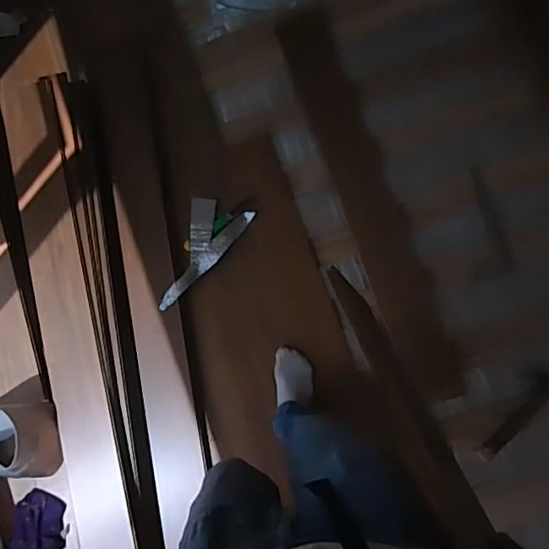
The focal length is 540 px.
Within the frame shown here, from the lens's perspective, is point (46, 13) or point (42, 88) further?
point (46, 13)

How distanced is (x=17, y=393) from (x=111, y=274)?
37.3 centimetres

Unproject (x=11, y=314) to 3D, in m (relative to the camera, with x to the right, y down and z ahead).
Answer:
(-0.662, 0.098, 1.249)

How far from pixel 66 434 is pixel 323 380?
635mm

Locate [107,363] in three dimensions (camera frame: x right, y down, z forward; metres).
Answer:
(-0.406, 0.212, 1.228)

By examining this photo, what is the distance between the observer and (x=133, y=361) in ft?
4.239

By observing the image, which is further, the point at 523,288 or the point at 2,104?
the point at 523,288

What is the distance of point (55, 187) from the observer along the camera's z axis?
122.6 centimetres

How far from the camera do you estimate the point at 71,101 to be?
126.6cm

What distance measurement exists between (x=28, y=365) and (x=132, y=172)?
553mm

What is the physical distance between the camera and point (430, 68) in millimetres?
1465

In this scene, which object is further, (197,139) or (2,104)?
(197,139)

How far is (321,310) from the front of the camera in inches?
53.90

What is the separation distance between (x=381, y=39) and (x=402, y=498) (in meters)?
1.157

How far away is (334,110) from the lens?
1.421m

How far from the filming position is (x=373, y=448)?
72.6 cm

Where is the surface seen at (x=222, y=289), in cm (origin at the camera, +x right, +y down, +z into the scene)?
(-14.4, 3.9, 138.1)

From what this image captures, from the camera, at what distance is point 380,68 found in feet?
4.654

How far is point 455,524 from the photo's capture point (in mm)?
545

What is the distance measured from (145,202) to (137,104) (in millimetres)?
258

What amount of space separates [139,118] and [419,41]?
735mm
